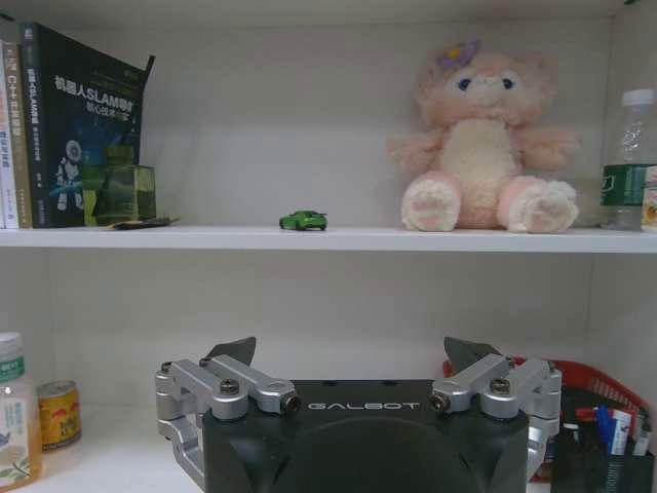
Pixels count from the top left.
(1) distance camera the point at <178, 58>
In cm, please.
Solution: 67.1
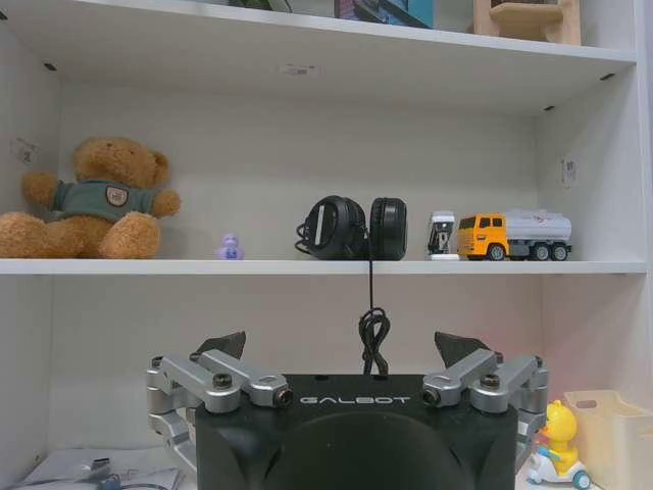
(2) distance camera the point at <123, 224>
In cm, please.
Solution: 53.6
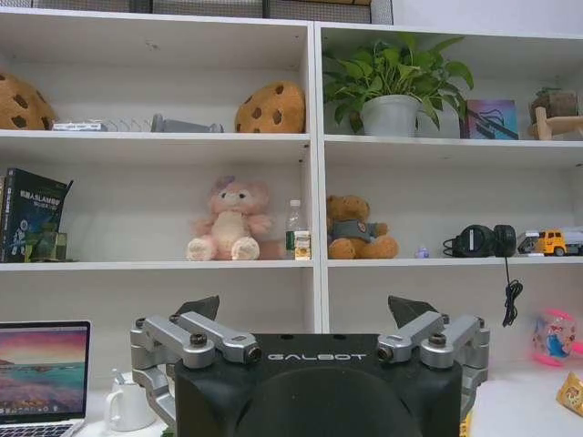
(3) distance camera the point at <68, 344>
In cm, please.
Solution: 76.7
